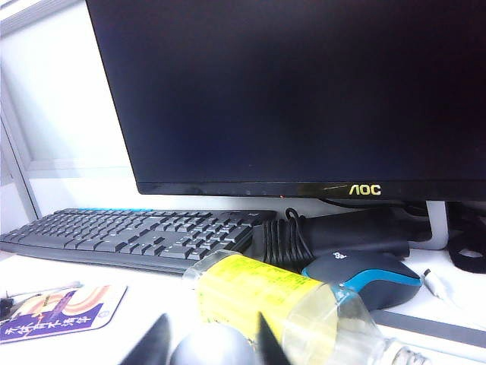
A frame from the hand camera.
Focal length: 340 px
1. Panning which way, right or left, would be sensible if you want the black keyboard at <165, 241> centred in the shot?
Left.
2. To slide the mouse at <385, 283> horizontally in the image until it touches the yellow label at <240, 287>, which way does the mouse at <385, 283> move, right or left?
Left.
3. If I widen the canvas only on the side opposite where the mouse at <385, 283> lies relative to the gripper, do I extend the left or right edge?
Left.
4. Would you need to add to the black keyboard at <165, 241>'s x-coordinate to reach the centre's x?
Yes.
